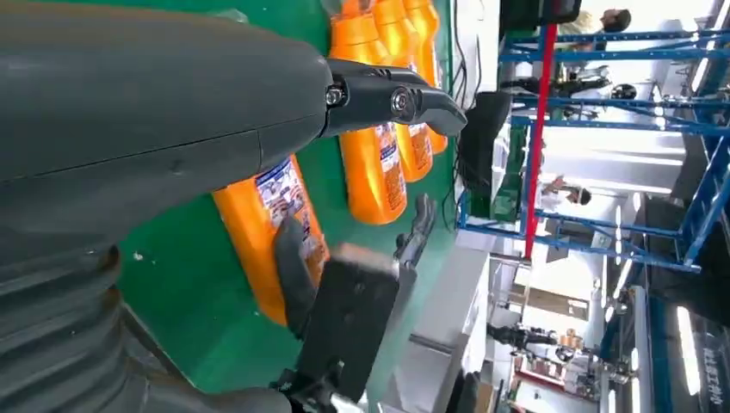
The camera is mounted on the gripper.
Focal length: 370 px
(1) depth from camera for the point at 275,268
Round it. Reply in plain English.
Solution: 13in from the camera.
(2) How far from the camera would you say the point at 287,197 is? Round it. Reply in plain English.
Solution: It's roughly 13in from the lens.
